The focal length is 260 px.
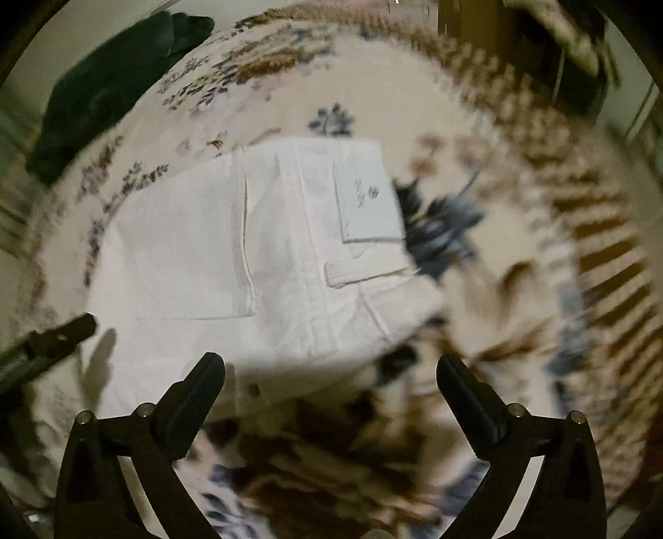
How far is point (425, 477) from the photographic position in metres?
0.123

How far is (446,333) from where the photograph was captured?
0.488 feet

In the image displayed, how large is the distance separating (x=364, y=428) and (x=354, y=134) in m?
0.243

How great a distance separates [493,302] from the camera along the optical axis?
0.147 metres

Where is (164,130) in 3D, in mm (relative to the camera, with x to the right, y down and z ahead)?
(-286, -264, 319)

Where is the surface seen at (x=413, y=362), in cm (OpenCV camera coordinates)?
(5.3, 5.1, 14.8)

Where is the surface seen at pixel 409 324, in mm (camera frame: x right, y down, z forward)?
(50, 27, 151)

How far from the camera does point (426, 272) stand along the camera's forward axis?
0.162m

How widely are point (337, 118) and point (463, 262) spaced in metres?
0.188

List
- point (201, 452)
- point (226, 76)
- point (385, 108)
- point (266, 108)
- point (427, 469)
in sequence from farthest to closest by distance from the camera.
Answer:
point (226, 76) → point (266, 108) → point (385, 108) → point (201, 452) → point (427, 469)

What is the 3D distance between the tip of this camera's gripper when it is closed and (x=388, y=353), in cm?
4.3

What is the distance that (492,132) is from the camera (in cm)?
18.0

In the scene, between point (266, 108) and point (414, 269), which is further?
point (266, 108)

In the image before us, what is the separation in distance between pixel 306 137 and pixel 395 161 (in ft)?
0.311

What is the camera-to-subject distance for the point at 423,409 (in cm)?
13.8

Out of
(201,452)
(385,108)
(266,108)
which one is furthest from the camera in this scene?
(266,108)

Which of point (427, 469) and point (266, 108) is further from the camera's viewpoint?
point (266, 108)

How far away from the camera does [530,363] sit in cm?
13.1

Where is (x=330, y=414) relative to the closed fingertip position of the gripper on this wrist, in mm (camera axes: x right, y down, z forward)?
(1, 48, 19)

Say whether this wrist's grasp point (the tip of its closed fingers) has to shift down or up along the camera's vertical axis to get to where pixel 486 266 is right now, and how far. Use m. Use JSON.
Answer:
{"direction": "up", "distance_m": 0.047}

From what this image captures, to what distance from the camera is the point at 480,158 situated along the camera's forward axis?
17.8 centimetres

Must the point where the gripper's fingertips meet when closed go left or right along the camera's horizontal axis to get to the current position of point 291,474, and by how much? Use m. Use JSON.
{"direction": "left", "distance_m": 0.026}

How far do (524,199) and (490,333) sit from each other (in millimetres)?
121

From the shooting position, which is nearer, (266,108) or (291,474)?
(291,474)

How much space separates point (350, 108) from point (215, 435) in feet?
1.070

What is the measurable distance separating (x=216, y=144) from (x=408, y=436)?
348mm

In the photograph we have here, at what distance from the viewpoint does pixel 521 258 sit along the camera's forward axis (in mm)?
150
